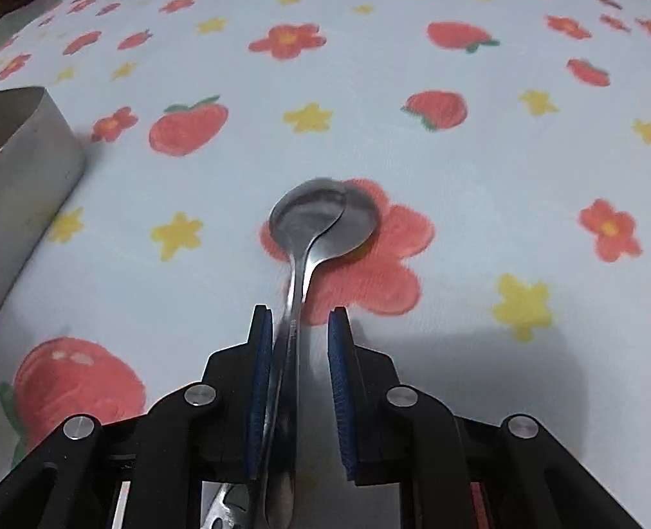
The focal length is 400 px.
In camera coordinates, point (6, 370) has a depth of 0.138 metres.
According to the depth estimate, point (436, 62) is 0.221 metres from the camera.
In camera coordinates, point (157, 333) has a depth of 0.145 metres.
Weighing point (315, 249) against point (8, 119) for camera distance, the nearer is point (315, 249).
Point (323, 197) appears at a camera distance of 0.165 metres.
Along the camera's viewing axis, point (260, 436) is 0.078 metres out.
